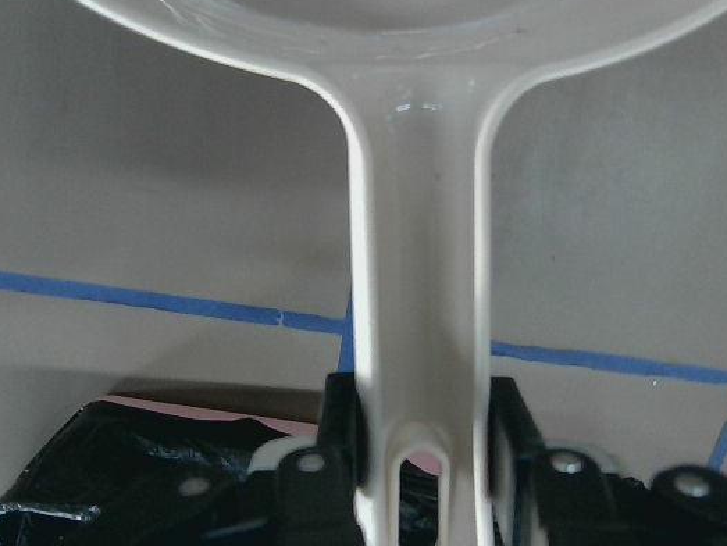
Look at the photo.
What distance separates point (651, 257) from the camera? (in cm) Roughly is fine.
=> 34
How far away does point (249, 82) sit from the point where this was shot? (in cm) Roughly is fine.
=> 30
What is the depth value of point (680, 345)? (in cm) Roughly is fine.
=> 36
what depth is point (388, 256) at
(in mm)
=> 141
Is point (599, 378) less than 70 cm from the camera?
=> Yes
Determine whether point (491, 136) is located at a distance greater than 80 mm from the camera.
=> Yes
